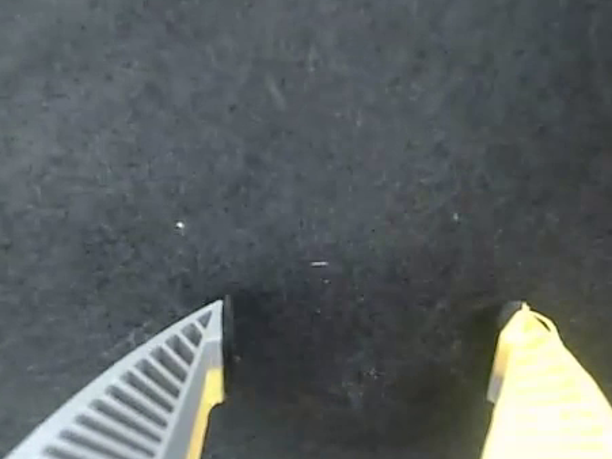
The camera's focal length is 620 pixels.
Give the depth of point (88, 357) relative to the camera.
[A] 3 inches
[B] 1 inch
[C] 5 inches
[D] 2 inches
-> [C] 5 inches
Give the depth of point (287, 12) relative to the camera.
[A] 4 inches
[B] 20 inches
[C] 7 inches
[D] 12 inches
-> [A] 4 inches
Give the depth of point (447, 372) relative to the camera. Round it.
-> 5 inches
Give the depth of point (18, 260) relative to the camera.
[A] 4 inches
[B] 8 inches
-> [A] 4 inches
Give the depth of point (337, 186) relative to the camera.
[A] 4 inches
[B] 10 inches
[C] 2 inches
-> [A] 4 inches
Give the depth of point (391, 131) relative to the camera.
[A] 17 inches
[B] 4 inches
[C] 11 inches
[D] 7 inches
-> [B] 4 inches
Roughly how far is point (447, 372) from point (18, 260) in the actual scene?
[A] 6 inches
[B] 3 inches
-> [B] 3 inches
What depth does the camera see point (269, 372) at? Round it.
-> 5 inches
